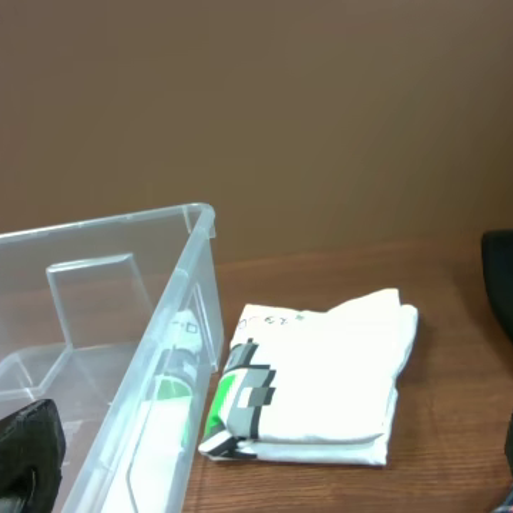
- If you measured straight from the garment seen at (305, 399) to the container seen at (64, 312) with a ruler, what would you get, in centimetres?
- ~29.6 centimetres
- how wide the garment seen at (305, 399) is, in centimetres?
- ~13.5 centimetres
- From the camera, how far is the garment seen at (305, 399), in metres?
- ~0.326 metres
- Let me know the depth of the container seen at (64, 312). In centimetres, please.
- ~48.1 centimetres
